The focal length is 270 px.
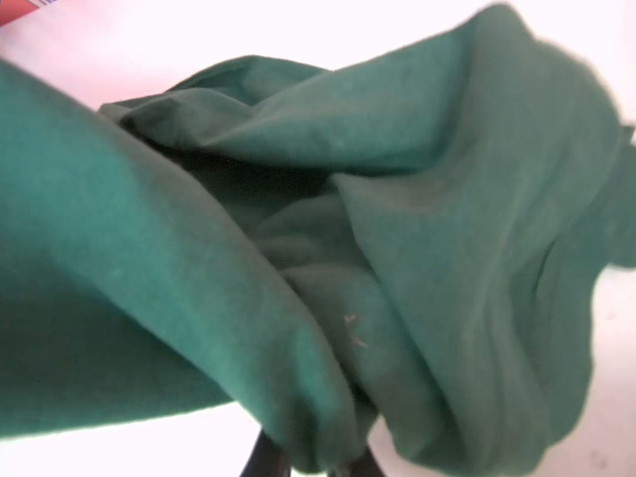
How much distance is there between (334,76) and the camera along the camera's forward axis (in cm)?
12.0

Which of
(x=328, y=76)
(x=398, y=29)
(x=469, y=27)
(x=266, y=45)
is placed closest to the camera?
(x=469, y=27)

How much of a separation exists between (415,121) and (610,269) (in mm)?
96

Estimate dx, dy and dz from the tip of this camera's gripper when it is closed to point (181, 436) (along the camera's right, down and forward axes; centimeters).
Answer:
(-6.7, 4.8, 4.4)

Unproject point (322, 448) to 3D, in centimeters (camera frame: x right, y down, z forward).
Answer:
(0.1, 4.7, 6.5)

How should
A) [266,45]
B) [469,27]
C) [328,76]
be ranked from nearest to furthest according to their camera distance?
[469,27]
[328,76]
[266,45]

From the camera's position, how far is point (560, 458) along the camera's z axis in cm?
10.3

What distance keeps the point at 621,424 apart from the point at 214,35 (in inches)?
13.09

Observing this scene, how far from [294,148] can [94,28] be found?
1.197 ft

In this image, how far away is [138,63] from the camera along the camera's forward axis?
0.252 m

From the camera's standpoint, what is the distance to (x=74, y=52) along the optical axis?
29.2 centimetres

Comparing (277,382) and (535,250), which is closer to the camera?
(277,382)

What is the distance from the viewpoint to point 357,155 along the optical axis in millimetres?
110

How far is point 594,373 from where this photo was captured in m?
0.106

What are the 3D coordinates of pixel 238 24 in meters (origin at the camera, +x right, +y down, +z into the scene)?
(-0.069, -0.174, 0.228)

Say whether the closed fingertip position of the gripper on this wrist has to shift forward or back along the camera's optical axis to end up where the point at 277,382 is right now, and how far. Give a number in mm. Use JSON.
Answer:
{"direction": "back", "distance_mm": 26}

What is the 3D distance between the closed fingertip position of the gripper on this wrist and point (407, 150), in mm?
93

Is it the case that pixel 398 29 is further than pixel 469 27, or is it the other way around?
pixel 398 29

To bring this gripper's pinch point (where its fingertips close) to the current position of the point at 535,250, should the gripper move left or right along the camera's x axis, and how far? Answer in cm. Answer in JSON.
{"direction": "right", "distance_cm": 8.7}

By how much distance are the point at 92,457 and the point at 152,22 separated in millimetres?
351

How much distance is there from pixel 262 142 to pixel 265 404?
0.092 m

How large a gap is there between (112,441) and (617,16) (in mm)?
347

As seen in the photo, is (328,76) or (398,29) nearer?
(328,76)

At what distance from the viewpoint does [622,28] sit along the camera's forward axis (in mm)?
143

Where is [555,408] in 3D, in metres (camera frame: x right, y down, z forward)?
(0.085, 0.057, 0.101)

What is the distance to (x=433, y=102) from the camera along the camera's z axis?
0.104m

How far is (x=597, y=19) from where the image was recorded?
0.148 meters
